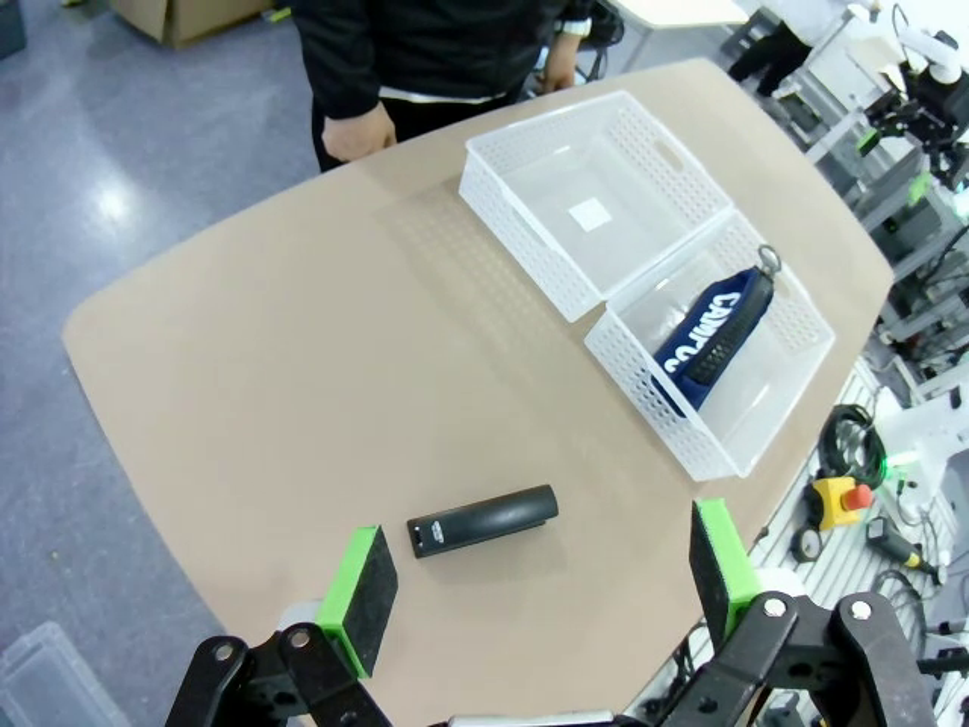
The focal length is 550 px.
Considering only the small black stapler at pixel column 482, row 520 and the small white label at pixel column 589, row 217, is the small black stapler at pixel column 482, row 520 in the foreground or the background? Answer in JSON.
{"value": "the foreground"}

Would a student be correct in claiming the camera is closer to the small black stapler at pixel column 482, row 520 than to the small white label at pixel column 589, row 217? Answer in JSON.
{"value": "yes"}

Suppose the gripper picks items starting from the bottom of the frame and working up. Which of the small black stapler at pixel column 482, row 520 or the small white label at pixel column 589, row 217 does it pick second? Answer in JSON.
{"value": "the small white label"}

